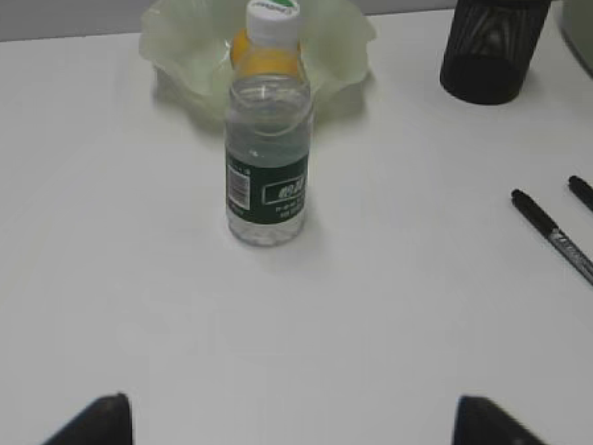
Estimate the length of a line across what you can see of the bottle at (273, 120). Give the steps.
Physical size ~ 5.4 cm
Edge pixels: (226, 117), (311, 123)
Apparent size = sqrt((311 - 226)**2 + (123 - 117)**2) = 85 px
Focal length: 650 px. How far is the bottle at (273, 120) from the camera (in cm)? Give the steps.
Distance = focal length * physical size / apparent size = 650 * 5.4 / 85 = 41.3 cm
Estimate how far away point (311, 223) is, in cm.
49.7
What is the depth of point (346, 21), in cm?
60.7
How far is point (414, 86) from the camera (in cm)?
62.7
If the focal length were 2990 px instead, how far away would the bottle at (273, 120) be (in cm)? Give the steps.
Distance = focal length * physical size / apparent size = 2990 * 5.4 / 85 = 190.0 cm
